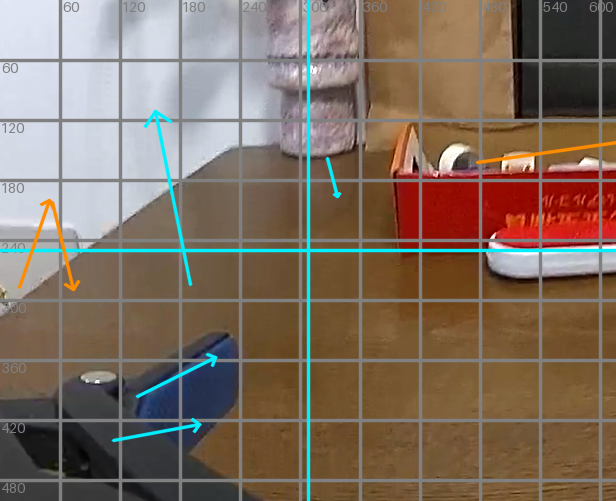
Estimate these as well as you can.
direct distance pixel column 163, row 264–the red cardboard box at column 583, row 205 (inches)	14
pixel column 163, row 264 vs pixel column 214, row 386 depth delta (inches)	18
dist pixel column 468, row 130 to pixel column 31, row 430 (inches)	27
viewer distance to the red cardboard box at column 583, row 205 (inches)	20
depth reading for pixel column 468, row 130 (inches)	28
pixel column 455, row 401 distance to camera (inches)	14
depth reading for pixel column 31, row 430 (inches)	4
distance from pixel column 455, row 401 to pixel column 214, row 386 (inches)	10
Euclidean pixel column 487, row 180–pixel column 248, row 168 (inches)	17
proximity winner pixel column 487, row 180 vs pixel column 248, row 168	pixel column 487, row 180
